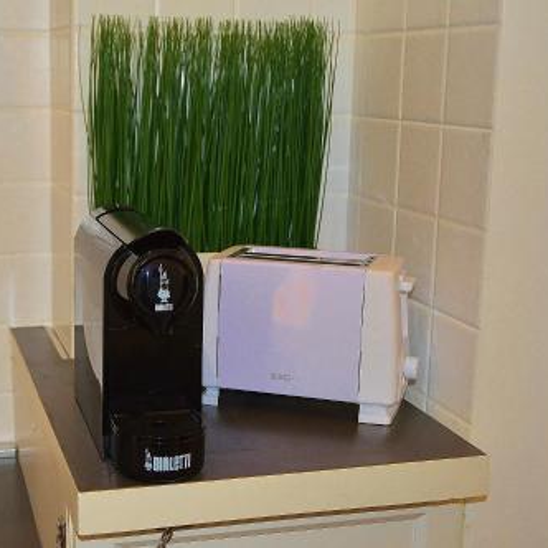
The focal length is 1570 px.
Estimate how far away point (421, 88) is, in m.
1.850
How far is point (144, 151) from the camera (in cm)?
193.1
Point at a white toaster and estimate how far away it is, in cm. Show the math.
Pixel: (309, 327)
Endpoints: (205, 307), (416, 359)
Size in pixels = √((416 − 205)² + (359 − 307)²) = 217 px
Real size ≈ 24.6 cm
Depth = focal length × real size ÷ size in pixels = 1570 × 24.6 ÷ 217 = 178.0 cm
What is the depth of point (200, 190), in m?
1.950
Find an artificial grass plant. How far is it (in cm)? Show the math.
Pixel: (212, 126)
Endpoints: (89, 86), (324, 162)
Size in pixels = √((324 − 89)² + (162 − 86)²) = 247 px
Real size ≈ 30.6 cm
Depth = focal length × real size ÷ size in pixels = 1570 × 30.6 ÷ 247 = 194.5 cm
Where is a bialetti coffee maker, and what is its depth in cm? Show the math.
Pixel: (141, 344)
Endpoints: (124, 208), (154, 479)
Size in pixels = √((154 − 124)² + (479 − 208)²) = 273 px
Real size ≈ 28.4 cm
Depth = focal length × real size ÷ size in pixels = 1570 × 28.4 ÷ 273 = 163.3 cm
